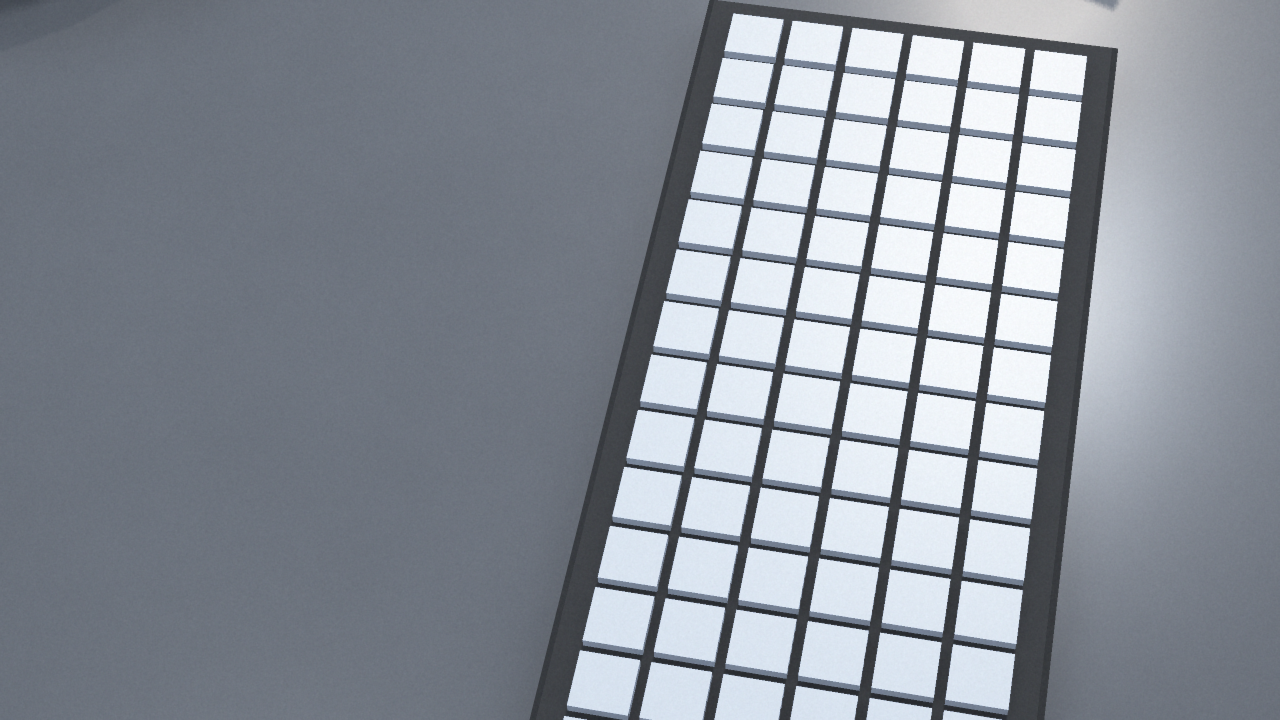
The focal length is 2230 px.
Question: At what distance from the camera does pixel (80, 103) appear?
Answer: About 28.3 inches.

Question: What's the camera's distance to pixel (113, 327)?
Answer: About 26.3 inches.

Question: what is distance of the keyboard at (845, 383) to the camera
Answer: About 24.8 inches.

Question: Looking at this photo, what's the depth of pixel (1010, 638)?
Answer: About 22.8 inches.

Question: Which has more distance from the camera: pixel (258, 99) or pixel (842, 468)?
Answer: Pixel (258, 99).

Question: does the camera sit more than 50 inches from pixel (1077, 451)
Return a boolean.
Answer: False

